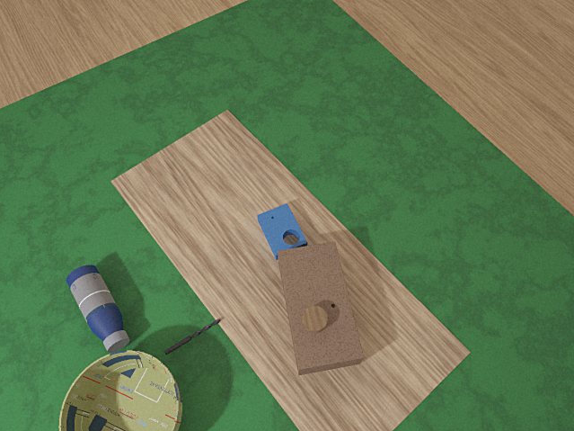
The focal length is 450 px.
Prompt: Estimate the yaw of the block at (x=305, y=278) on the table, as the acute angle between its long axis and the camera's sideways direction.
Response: 80°.

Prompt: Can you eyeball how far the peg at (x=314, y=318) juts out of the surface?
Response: 14 millimeters.

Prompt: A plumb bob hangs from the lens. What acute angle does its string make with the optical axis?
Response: 28°.

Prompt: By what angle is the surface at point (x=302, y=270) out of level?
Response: 0°.

